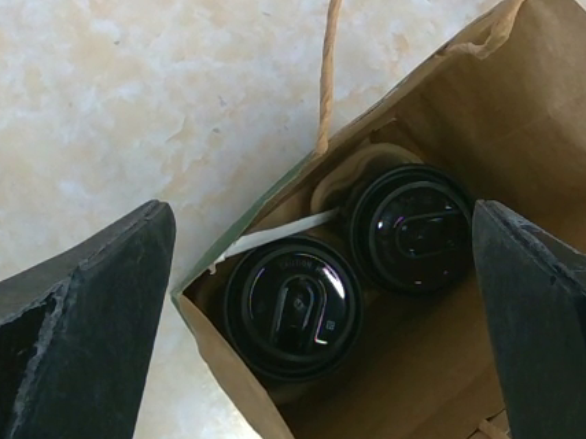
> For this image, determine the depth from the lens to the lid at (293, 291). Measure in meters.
0.357 meters.
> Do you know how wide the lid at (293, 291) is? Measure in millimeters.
83 millimeters.
